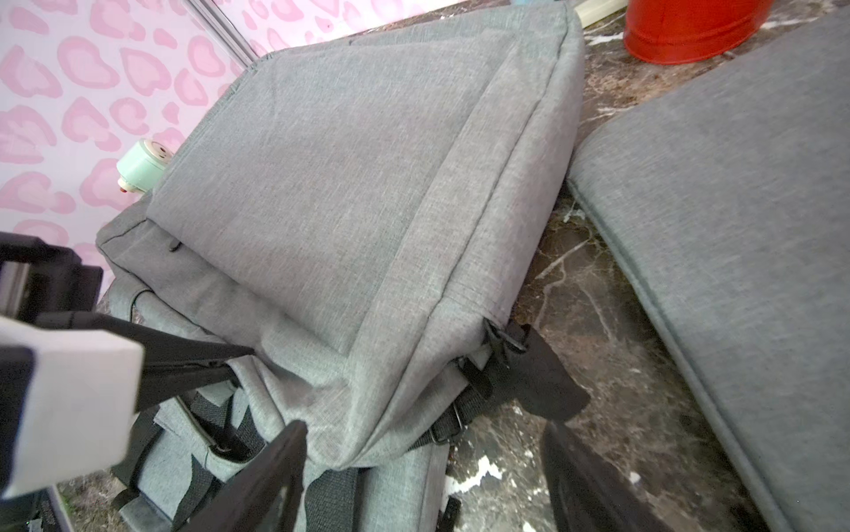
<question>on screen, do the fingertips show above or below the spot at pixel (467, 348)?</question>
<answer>Below</answer>
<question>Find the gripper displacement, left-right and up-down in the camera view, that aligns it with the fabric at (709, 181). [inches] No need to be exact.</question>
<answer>Right: 6 in; up: 2 in</answer>
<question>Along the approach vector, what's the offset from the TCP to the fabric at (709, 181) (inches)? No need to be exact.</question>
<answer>4 in</answer>
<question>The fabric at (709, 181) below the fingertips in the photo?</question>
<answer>No</answer>
